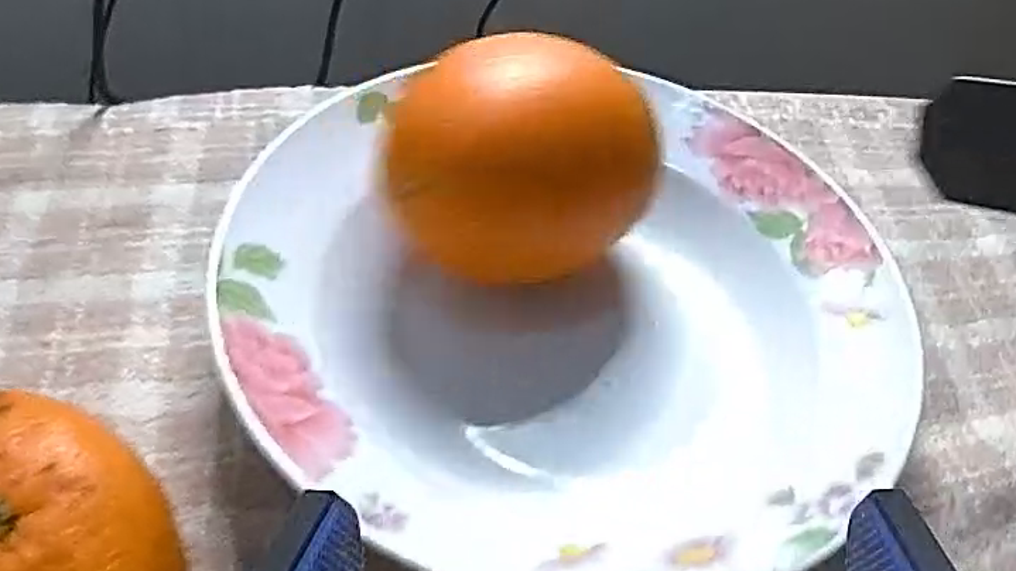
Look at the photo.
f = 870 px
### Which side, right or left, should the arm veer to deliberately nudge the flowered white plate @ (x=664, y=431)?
Right

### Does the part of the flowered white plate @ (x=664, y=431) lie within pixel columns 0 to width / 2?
No

